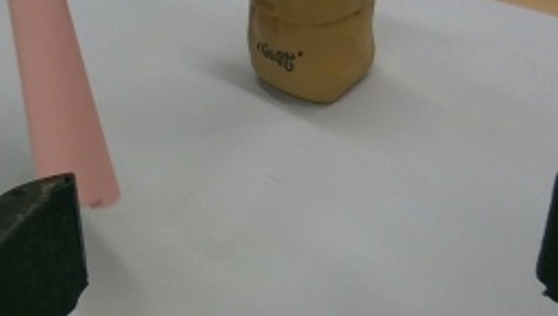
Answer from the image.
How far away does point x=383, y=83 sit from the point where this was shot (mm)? 314 millimetres
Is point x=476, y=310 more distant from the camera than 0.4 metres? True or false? false
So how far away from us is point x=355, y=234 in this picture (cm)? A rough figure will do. 23 centimetres
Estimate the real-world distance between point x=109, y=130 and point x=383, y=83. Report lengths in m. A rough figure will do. 0.19 metres
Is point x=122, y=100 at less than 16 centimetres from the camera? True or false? false
